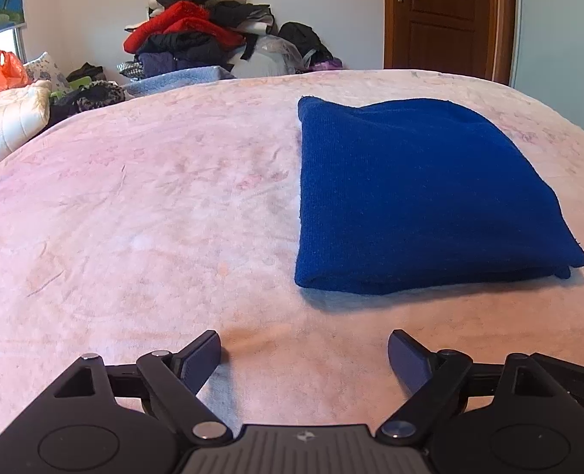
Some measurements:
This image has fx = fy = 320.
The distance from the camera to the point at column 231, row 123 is 43.0 cm.
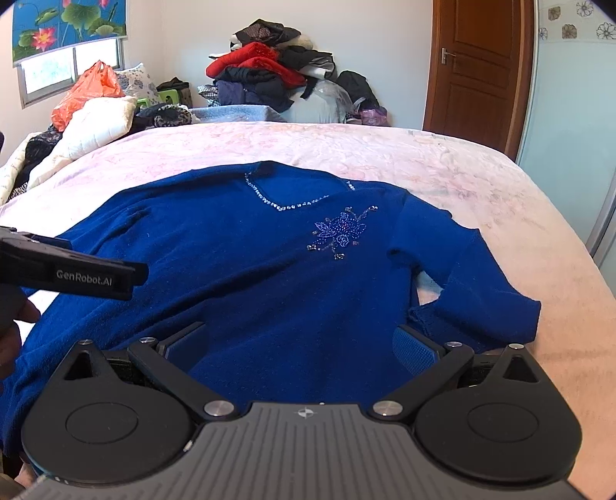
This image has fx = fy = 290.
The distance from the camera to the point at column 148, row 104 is 189.2 cm.
